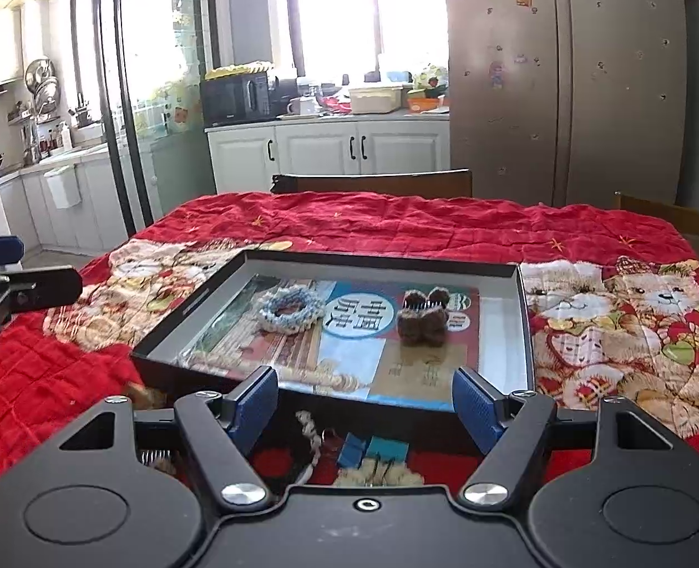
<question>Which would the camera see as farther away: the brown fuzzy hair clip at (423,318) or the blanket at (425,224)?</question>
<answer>The blanket.</answer>
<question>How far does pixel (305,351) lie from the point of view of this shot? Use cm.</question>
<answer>36.5cm.</answer>
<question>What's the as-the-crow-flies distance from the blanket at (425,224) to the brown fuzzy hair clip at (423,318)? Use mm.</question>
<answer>291mm.</answer>
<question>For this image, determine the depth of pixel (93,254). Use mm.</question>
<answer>2749mm.</answer>
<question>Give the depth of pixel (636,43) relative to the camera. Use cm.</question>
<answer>99.0cm.</answer>
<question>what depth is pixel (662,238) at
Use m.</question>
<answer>0.493m.</answer>
